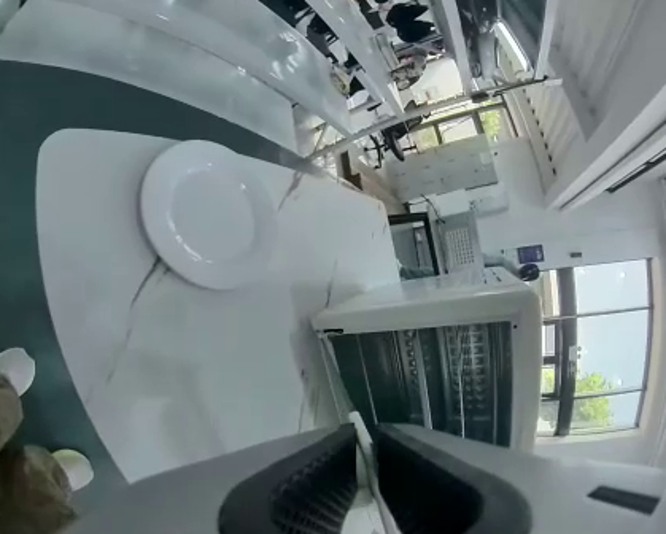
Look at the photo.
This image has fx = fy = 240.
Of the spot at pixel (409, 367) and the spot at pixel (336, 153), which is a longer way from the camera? The spot at pixel (336, 153)
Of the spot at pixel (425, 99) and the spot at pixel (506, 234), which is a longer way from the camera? The spot at pixel (425, 99)
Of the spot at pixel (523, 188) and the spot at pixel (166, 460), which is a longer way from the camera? The spot at pixel (523, 188)
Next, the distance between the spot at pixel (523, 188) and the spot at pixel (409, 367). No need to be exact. 16 ft
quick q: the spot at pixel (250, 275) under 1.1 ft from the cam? Yes
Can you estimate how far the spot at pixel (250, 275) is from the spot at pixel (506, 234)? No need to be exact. 15 ft
